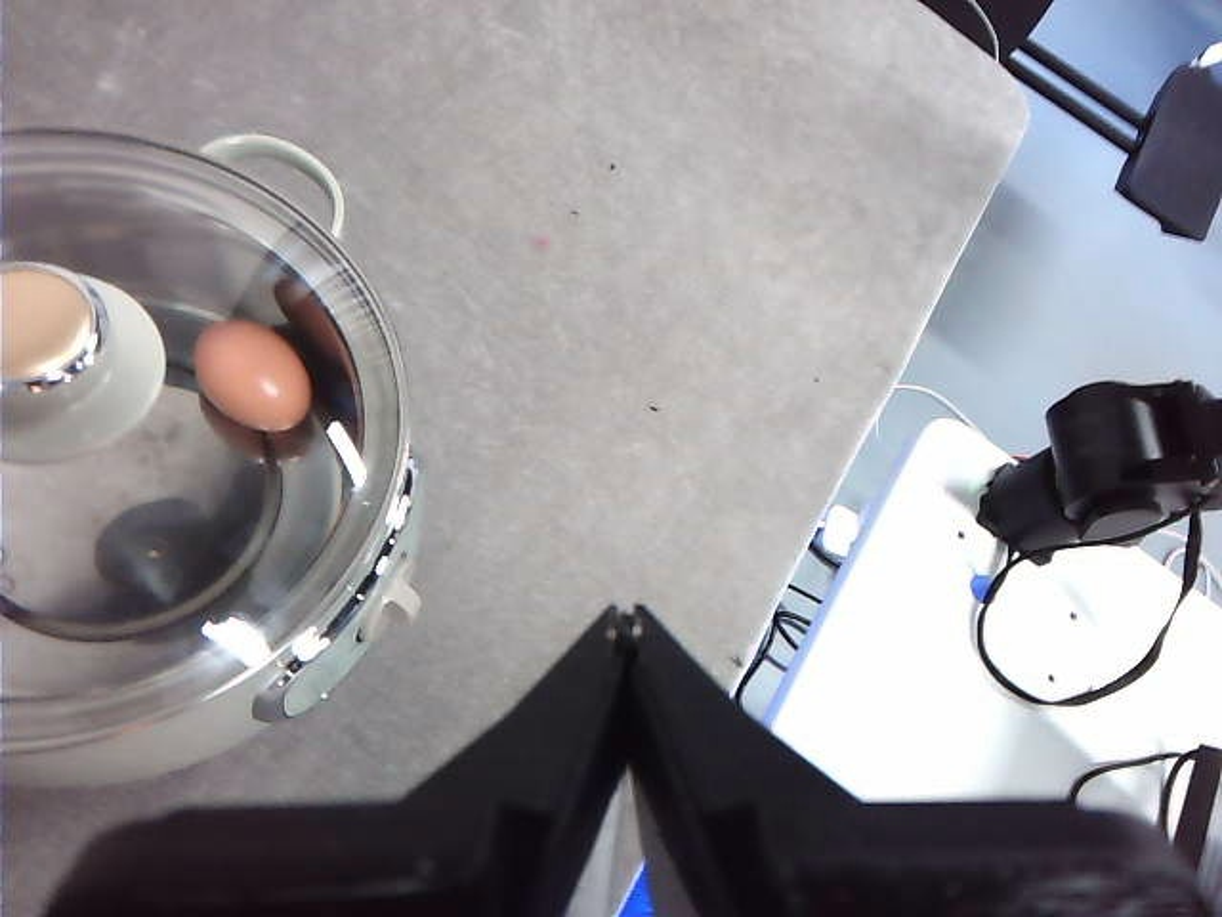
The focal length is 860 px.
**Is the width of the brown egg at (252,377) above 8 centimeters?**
no

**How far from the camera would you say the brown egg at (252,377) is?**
40.0 centimeters

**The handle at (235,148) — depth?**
39.4 centimeters

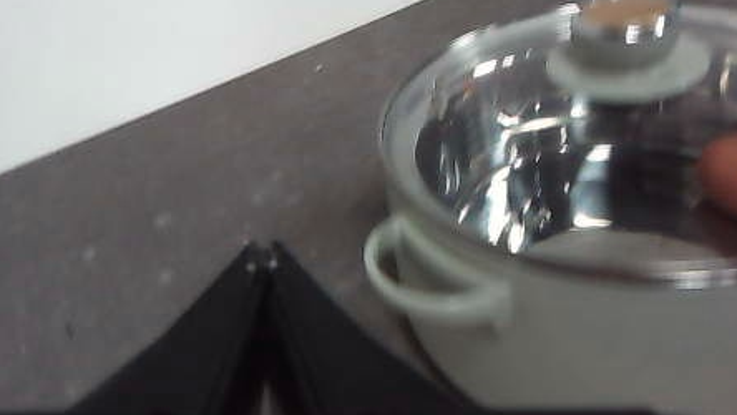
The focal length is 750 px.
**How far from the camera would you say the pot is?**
29.5 centimeters

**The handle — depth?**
31.8 centimeters

